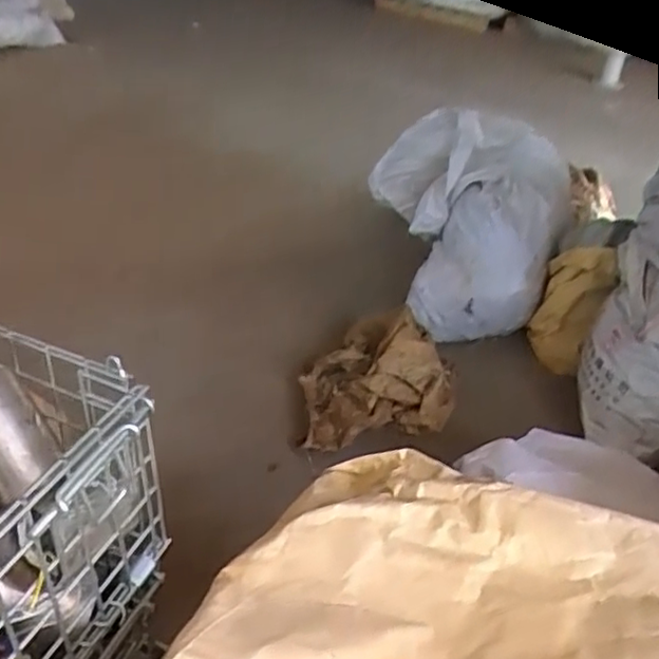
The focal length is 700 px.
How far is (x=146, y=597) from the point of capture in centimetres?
86.6

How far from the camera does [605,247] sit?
164.6cm

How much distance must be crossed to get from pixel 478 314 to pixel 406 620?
117.8 cm

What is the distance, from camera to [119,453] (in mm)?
694

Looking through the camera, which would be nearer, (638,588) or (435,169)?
(638,588)

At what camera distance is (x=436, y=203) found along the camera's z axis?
1.867 meters

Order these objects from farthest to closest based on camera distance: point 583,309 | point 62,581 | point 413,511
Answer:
point 583,309, point 413,511, point 62,581

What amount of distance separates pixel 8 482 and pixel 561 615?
58.2cm

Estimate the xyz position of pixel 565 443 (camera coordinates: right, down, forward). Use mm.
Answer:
(445, 214, 1313)

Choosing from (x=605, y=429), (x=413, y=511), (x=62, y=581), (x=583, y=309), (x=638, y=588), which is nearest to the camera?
(x=62, y=581)

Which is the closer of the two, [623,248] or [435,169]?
[623,248]

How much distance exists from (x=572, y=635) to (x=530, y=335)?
118.4 cm

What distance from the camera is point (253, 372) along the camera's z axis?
7.054 ft

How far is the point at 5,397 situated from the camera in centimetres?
72.4

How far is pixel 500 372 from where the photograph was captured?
1746 millimetres

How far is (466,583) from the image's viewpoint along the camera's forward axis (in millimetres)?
770

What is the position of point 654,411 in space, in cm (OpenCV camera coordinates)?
(68.4, 17.2, 146.7)

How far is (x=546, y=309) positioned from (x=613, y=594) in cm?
111.9

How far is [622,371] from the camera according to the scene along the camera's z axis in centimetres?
149.9

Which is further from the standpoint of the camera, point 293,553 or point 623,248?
point 623,248

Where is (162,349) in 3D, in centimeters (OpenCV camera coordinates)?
(-48.6, 5.7, 202.4)

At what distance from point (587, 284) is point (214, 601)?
1.313 metres

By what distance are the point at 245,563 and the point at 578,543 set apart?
1.226 feet
